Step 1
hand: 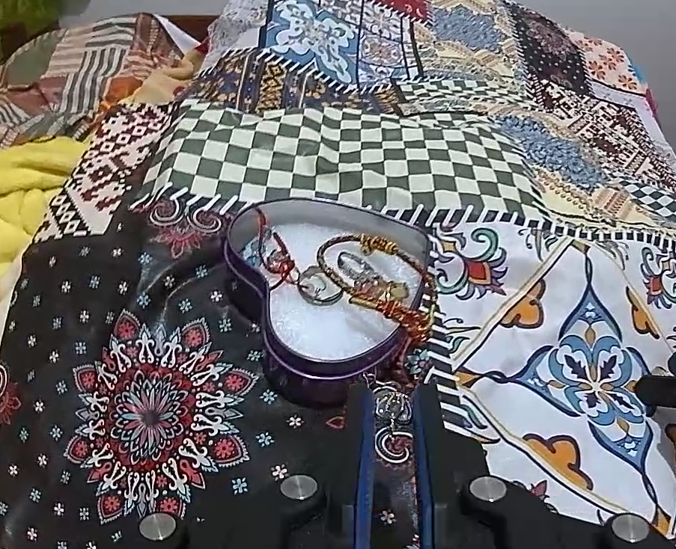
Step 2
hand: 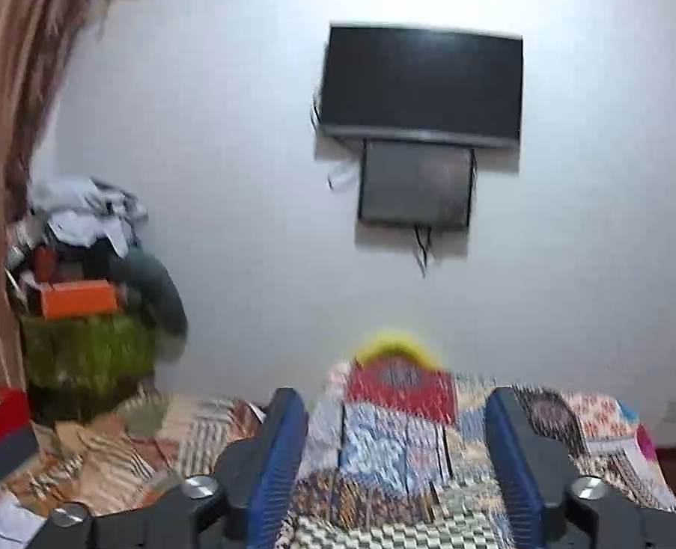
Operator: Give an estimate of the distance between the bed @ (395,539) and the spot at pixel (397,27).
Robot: A string stretched from the bed @ (395,539) to the spot at pixel (397,27) would measure 1626 millimeters.
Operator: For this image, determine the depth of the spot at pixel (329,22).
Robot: Looking through the camera, the spot at pixel (329,22) is about 1626 millimeters away.
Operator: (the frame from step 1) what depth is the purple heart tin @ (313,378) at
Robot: Measured from the camera, the purple heart tin @ (313,378) is 181 millimeters away.
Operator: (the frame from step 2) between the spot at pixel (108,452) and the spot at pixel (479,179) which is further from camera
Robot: In terms of distance to the camera, between the spot at pixel (108,452) and the spot at pixel (479,179) the larger belongs to the spot at pixel (479,179).
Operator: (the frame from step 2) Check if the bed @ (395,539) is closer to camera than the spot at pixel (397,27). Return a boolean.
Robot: True
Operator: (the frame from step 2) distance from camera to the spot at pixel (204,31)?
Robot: Looking through the camera, the spot at pixel (204,31) is about 1713 millimeters away.
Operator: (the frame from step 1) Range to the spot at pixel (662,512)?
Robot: The distance between the camera and the spot at pixel (662,512) comes out to 162 millimeters.
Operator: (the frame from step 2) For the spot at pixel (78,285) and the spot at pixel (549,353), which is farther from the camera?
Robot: Of the spot at pixel (78,285) and the spot at pixel (549,353), the more distant from the viewpoint is the spot at pixel (549,353).
